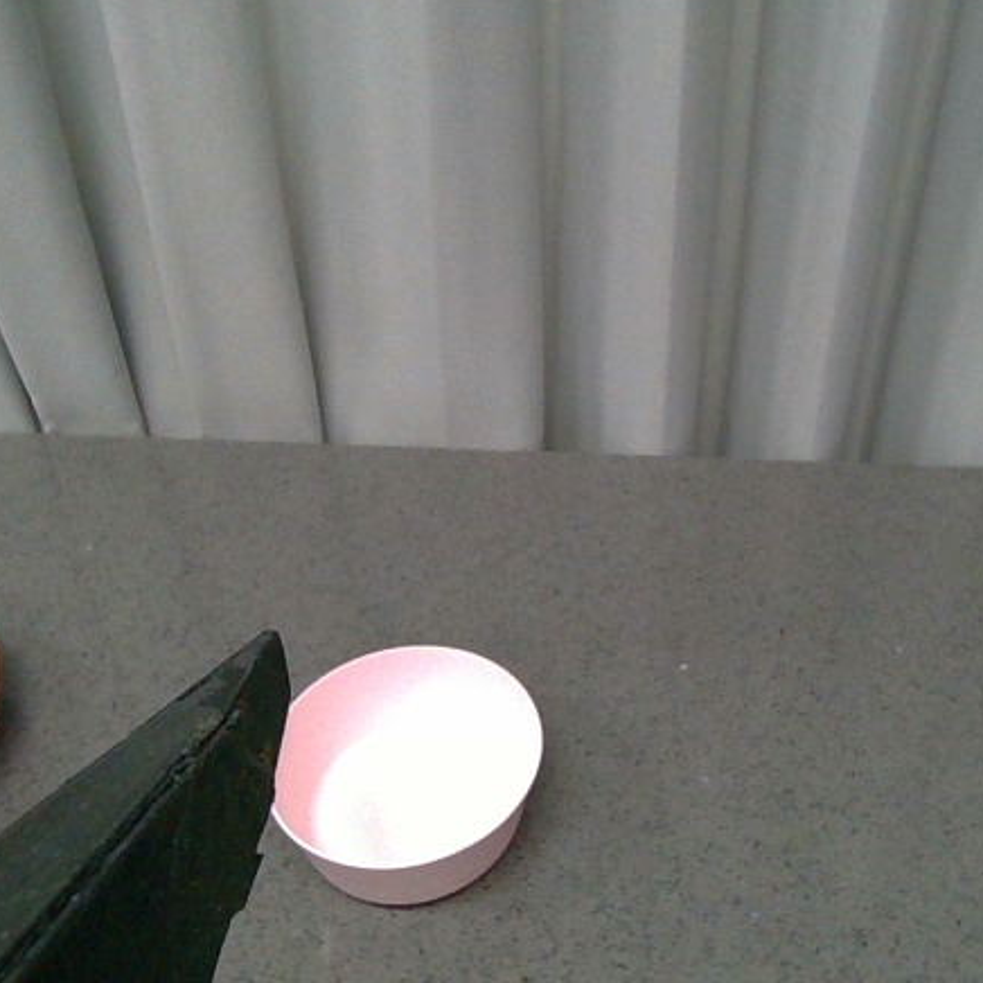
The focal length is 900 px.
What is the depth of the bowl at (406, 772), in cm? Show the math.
True span ≈ 11.9 cm
Opposite edges: (373, 905), (438, 647)
Span in the image = √((438 - 373)² + (905 - 647)²) = 266 px
Distance from the camera = focal length · true span / span in the image = 900 · 11.9 / 266 = 40.3 cm
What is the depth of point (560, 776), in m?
0.44
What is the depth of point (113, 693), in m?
0.49
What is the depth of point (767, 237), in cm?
65.9
